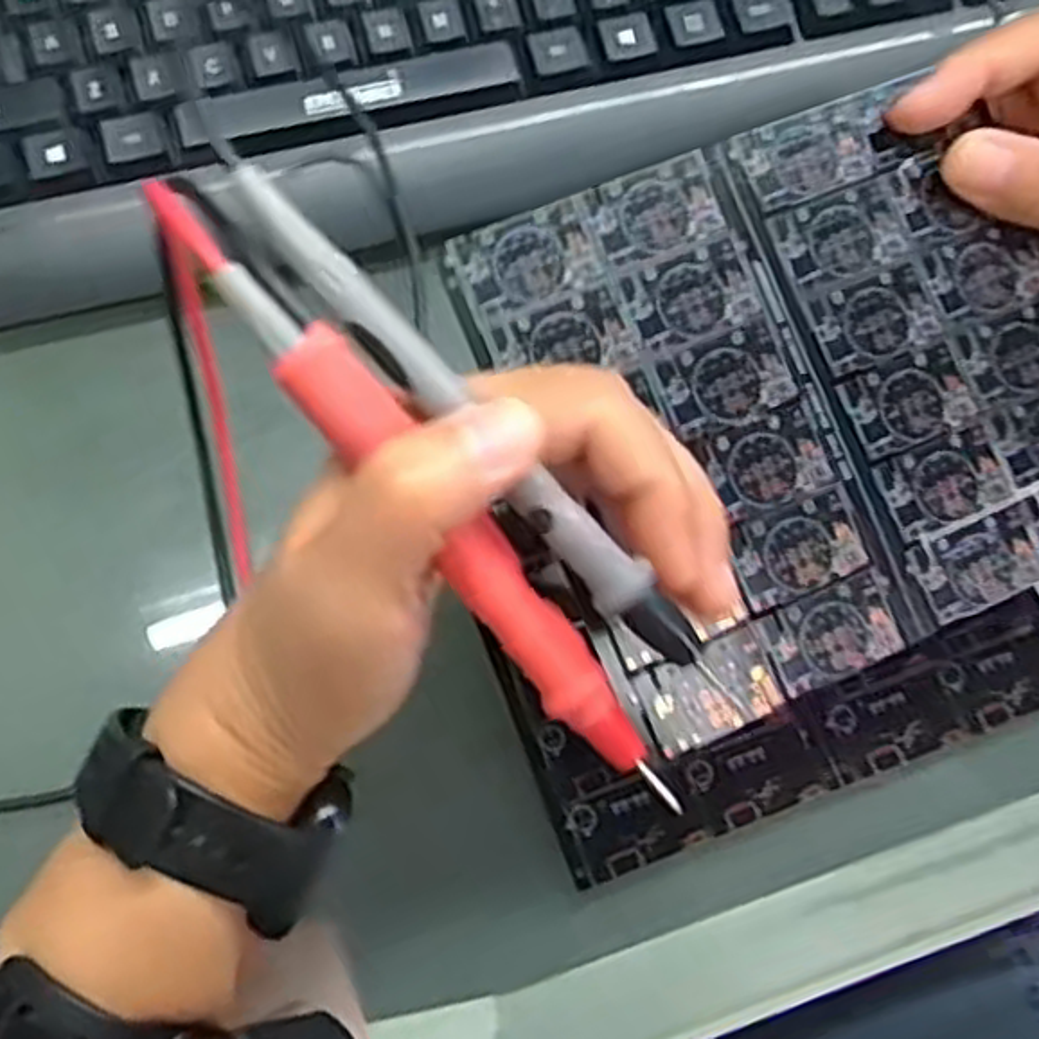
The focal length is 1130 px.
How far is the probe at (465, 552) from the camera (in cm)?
22.6
